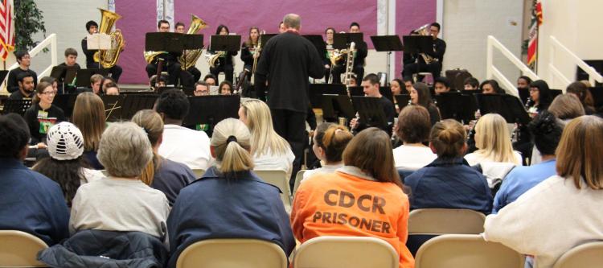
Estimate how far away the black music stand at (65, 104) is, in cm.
752.0
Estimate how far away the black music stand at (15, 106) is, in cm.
731.2
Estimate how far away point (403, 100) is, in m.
8.04
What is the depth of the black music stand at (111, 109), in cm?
718.0
